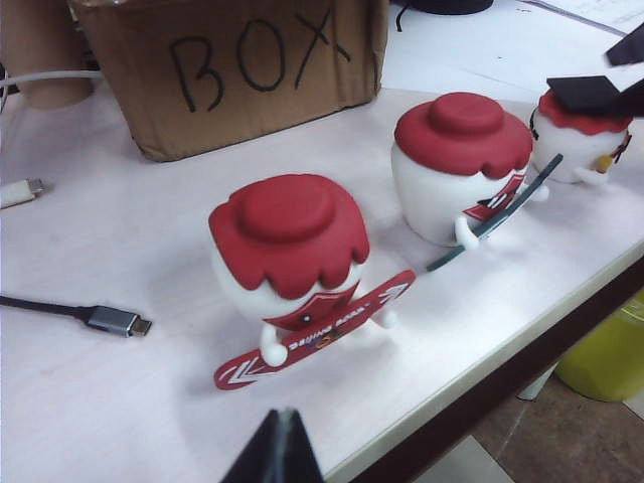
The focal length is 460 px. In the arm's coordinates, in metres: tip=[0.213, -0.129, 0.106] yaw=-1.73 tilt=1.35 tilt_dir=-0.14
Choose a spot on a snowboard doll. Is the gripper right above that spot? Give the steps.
Snowboard doll: pixel (297, 268)
Spot straight below the gripper: below the picture
Gap right in the picture ≈ -0.004 m
Gap up in the picture ≈ 0.070 m
Picture right, in the arm's axes = (cos(yaw), sin(yaw)) = (cos(-1.73), sin(-1.73)) = (-0.159, -0.987)
Picture up, in the arm's axes = (-sin(yaw), cos(yaw)) = (0.987, -0.159)
Move = gap right × picture right + gap up × picture up = -0.004 × (-0.159, -0.987) + 0.070 × (0.987, -0.159) = (0.070, -0.007) m
Target = tip + move = (0.213, -0.129) + (0.070, -0.007) = (0.283, -0.136) m
Distance to move = √(0.070² + (-0.007)²) = 0.070 m
Lined up (within 0.02 m)? 0.070 ≥ 0.02, so no
